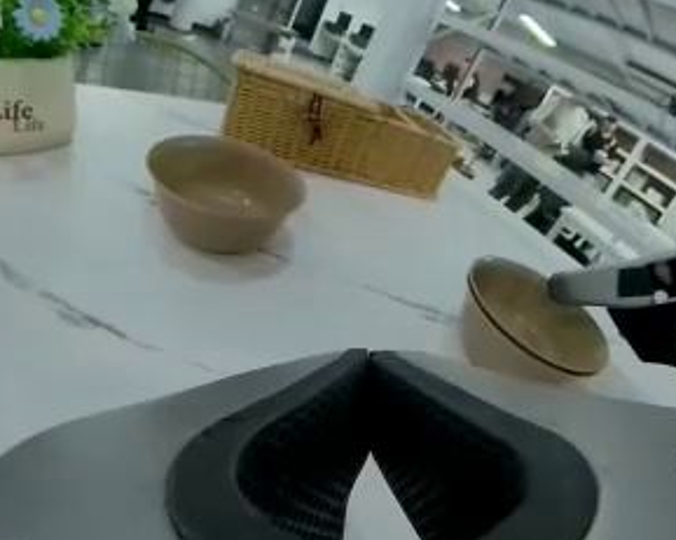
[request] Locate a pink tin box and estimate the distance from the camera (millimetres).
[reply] I don't see a pink tin box.
[request] Point to the rectangular woven wicker basket, then give the depth in millimetres.
[reply] (330,127), 374 mm
[request] I'd like to know which is nearer the camera: pixel (211,8) or pixel (335,499).
[reply] Pixel (335,499).
[request] I'm checking: pixel (43,143) further than 500 mm from the camera? Reply YES or NO.
[reply] NO.
